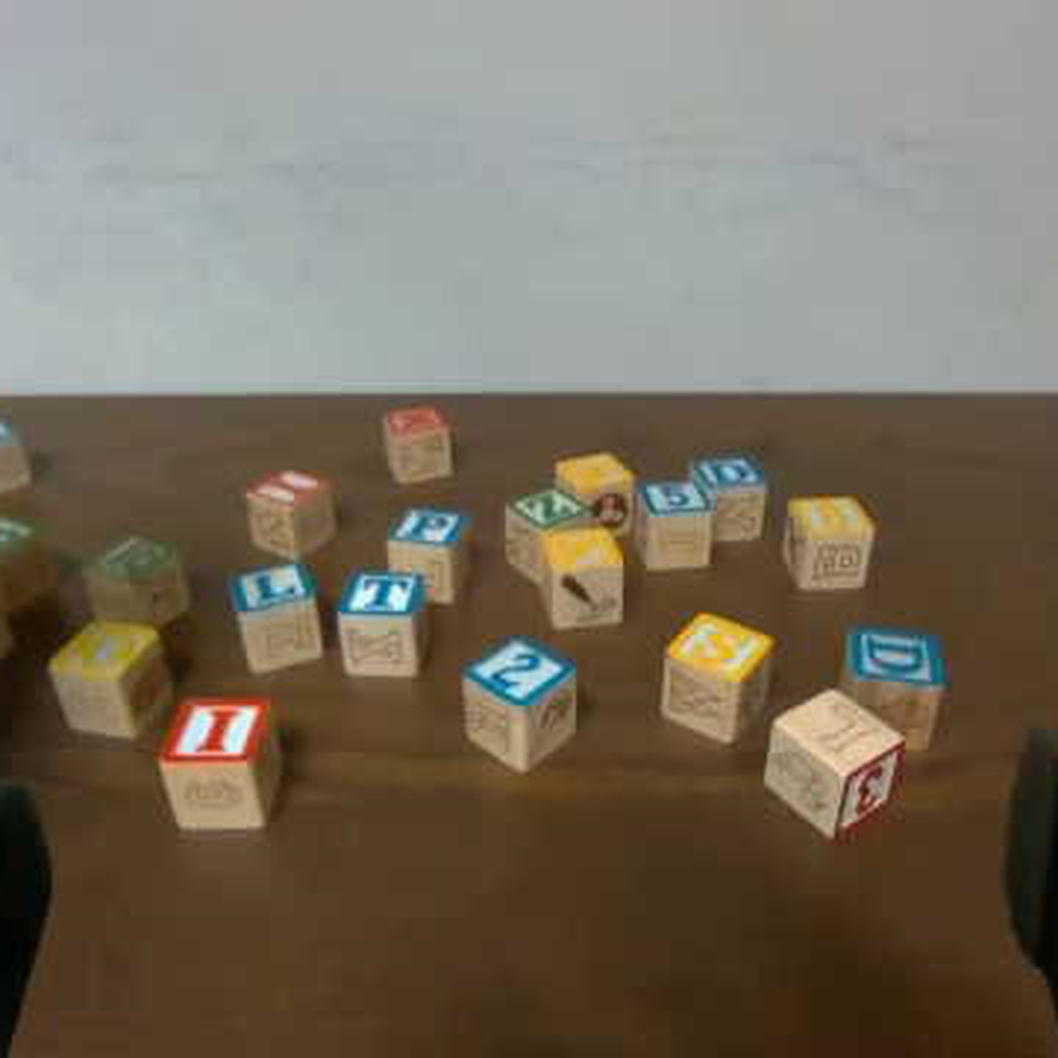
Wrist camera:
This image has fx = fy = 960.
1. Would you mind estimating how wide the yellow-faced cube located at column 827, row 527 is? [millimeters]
~36 mm
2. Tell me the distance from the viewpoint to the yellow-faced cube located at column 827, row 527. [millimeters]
~419 mm
